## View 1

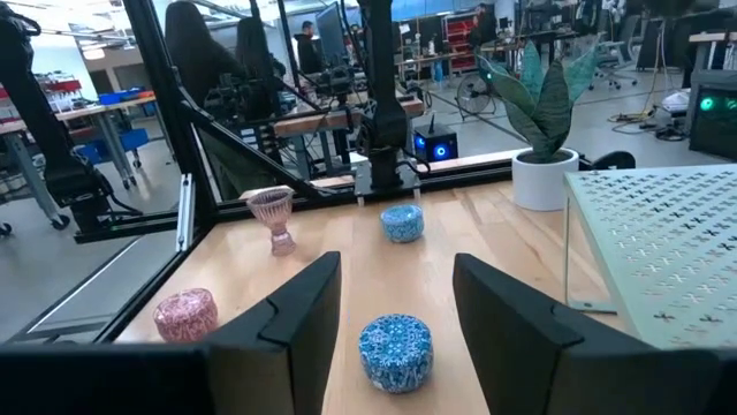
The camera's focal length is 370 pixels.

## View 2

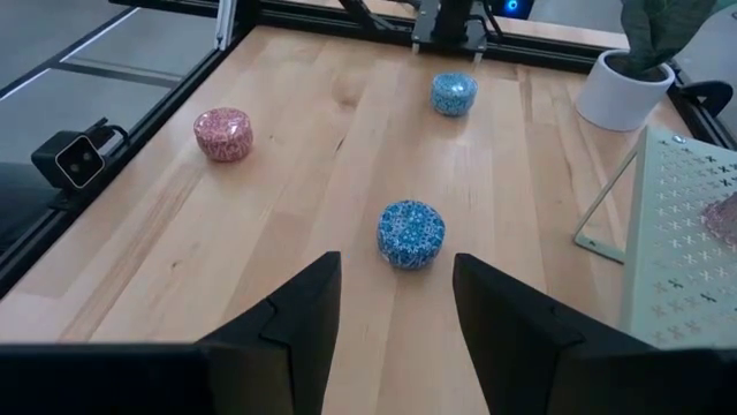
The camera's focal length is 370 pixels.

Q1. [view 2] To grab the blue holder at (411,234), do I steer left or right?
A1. right

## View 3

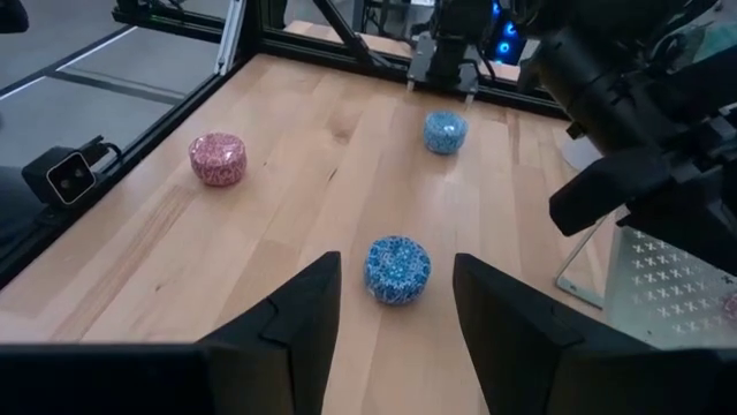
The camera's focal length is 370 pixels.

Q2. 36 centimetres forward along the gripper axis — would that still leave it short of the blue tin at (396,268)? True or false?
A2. false

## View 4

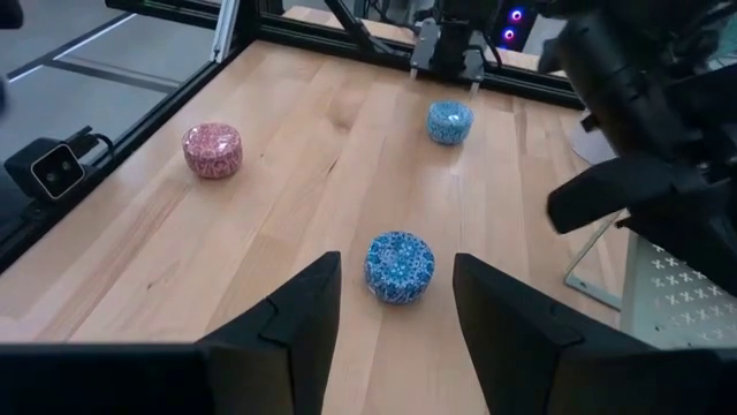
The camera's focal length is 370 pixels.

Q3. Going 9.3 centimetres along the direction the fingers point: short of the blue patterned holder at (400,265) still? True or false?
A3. true

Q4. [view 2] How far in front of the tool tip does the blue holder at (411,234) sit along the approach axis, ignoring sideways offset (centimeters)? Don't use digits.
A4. twenty-one centimetres

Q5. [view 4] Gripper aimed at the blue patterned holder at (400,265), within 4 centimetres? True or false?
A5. false

